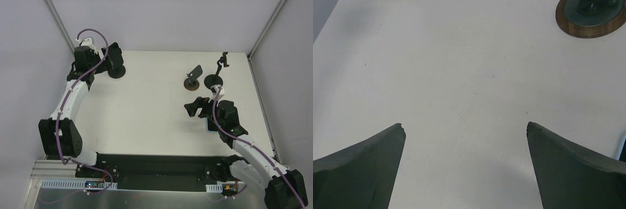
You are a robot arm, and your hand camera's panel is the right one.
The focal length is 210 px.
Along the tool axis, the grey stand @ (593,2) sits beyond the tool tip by 20.4cm.
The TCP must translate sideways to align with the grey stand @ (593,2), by 17.2cm right.
